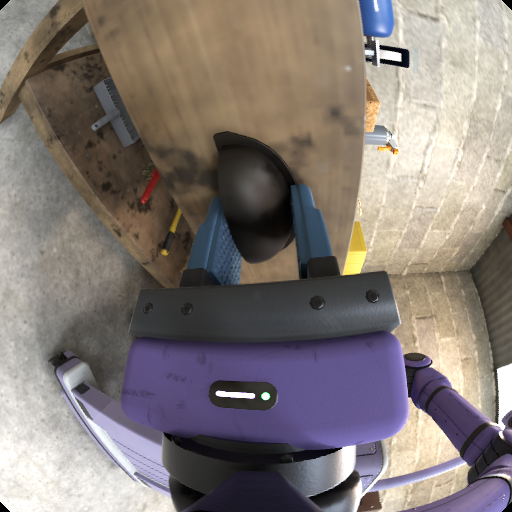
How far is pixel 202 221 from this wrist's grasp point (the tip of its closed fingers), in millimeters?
48

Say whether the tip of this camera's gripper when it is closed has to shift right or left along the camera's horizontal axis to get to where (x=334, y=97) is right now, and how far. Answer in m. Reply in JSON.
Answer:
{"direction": "right", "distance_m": 0.029}

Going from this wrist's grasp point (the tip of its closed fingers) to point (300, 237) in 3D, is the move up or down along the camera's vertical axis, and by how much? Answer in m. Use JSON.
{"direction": "down", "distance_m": 0.018}

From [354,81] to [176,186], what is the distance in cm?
11.5

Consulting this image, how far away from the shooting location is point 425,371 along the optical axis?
401mm

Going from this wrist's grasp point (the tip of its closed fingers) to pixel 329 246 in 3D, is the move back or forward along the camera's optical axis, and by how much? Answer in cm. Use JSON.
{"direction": "back", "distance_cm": 4.8}

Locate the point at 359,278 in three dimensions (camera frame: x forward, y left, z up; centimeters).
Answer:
(6.3, -3.3, -0.7)

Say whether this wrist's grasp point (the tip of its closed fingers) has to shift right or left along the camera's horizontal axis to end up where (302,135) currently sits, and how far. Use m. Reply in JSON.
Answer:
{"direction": "right", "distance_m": 0.017}

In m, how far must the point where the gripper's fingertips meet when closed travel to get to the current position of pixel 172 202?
0.836

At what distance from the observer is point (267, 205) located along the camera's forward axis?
0.105m

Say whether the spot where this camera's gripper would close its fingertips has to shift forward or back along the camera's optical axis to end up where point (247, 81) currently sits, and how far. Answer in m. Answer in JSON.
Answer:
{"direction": "back", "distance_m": 0.058}

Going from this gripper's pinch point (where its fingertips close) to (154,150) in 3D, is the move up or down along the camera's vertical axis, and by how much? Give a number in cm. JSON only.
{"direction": "up", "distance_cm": 3.5}

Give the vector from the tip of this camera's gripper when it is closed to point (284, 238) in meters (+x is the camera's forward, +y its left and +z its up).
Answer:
(0.002, -0.012, -0.015)

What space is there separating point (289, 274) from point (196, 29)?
189 millimetres

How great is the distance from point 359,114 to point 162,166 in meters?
0.110

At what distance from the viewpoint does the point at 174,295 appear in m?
0.074

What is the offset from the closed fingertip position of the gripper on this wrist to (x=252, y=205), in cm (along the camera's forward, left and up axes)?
(-2.7, 0.7, -0.1)

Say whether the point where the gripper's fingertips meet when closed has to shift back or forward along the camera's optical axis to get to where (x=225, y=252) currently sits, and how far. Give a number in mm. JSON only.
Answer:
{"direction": "back", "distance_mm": 26}

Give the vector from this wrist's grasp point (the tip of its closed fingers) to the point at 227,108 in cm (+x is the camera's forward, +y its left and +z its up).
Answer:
(-4.6, 1.8, 4.3)

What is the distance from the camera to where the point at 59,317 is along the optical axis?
502 millimetres
